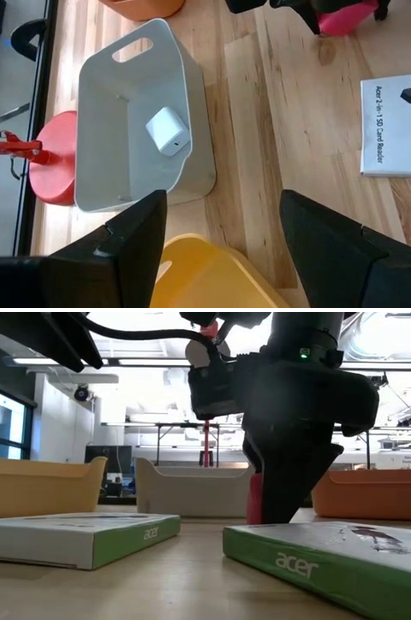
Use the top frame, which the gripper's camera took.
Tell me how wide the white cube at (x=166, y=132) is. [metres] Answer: 0.042 m
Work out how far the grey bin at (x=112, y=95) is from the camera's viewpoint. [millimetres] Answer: 387 mm
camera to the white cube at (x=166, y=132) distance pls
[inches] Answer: 12.8 in
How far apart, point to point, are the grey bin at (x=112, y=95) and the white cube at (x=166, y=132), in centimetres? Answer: 11.8 cm
